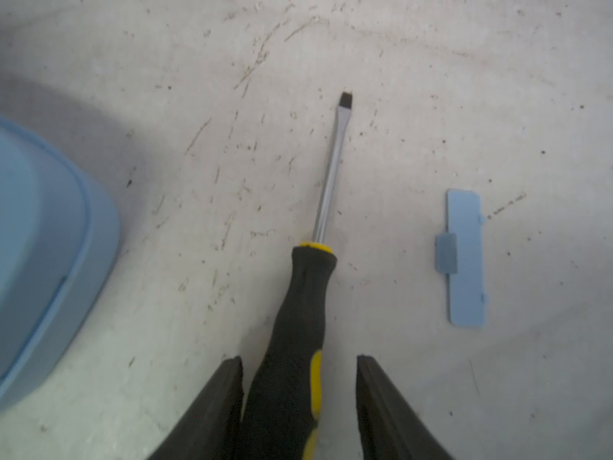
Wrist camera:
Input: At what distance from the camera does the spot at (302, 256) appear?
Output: 99 mm or so.
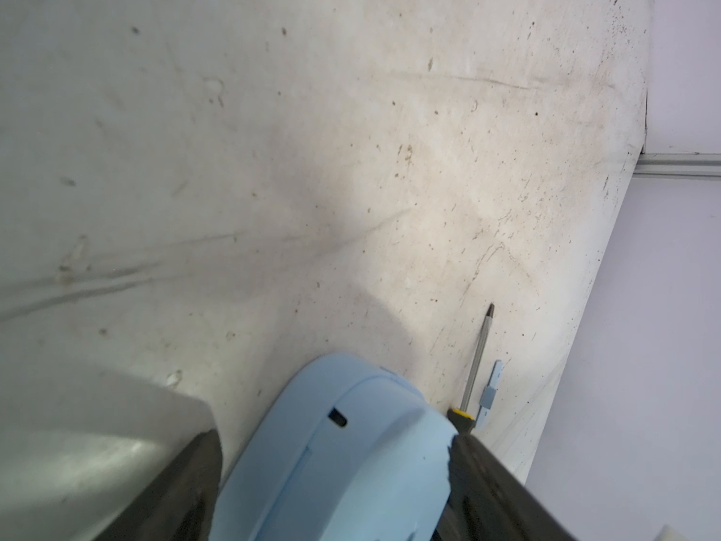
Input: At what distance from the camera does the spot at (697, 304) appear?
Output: 535 mm or so.
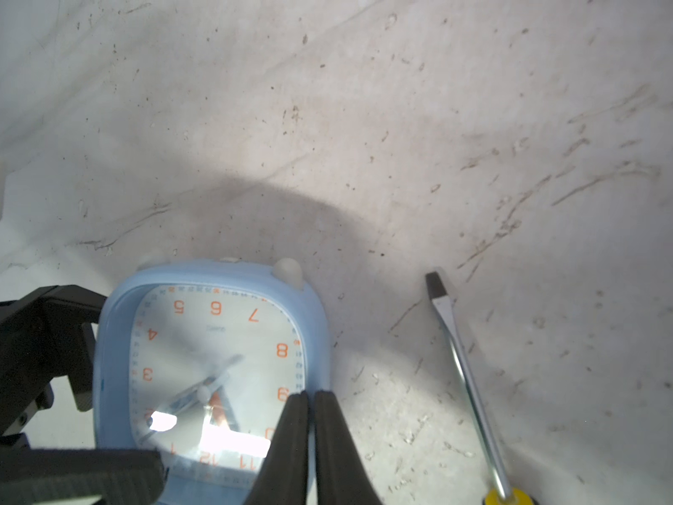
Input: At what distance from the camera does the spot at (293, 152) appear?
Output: 140 mm or so.
